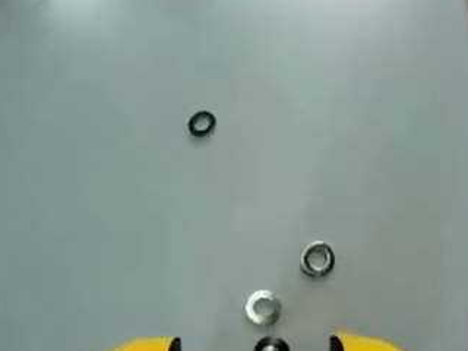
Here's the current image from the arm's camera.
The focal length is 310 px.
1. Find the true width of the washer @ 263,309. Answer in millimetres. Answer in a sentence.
A grasp on the washer @ 263,309 requires a jaw opening of about 21 millimetres.
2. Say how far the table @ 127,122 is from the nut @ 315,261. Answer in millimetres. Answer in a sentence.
In the real scene, the table @ 127,122 and the nut @ 315,261 are separated by 166 millimetres, point to point.
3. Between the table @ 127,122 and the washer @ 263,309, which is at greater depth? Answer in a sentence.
Of the table @ 127,122 and the washer @ 263,309, the one with the larger depth is the table.
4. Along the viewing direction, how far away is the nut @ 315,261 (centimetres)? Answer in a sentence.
The nut @ 315,261 lies at roughly 17.0 centimetres from the camera.
